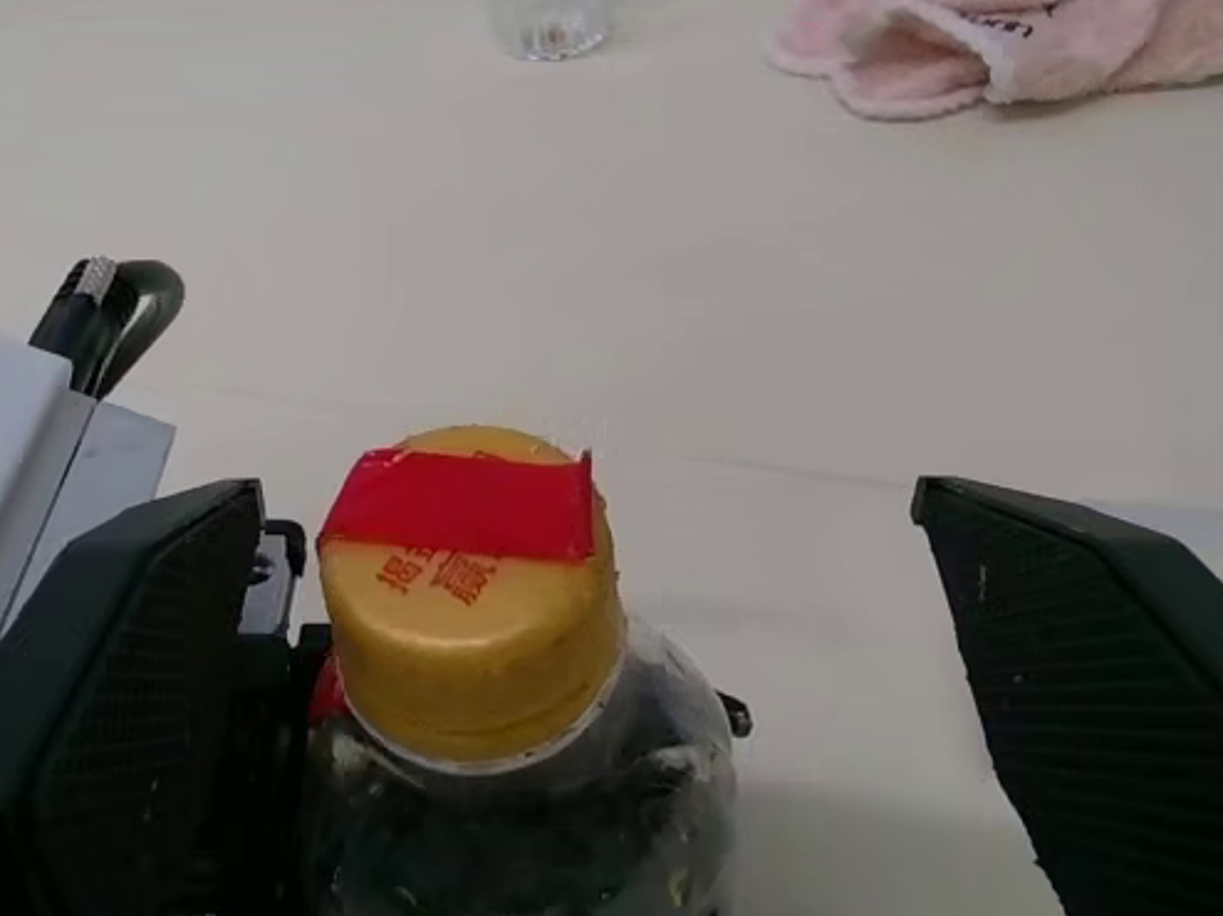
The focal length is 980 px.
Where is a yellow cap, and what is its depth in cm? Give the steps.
Location: (471, 654)
Edge pixels: (340, 662), (621, 615)
Apparent size = sqrt((621 - 340)**2 + (662 - 615)**2) = 285 px
Physical size ~ 2.9 cm
Depth = focal length * physical size / apparent size = 980 * 2.9 / 285 = 10.0 cm
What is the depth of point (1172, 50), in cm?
44.7
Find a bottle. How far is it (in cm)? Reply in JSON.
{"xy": [521, 776], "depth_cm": 10.7}
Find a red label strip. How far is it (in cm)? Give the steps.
Location: (407, 498)
Edge pixels: (338, 501), (593, 507)
Apparent size = sqrt((593 - 338)**2 + (507 - 501)**2) = 255 px
Physical size ~ 2.8 cm
Depth = focal length * physical size / apparent size = 980 * 2.8 / 255 = 10.8 cm
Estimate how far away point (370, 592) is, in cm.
9.8
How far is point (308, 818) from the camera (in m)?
0.122
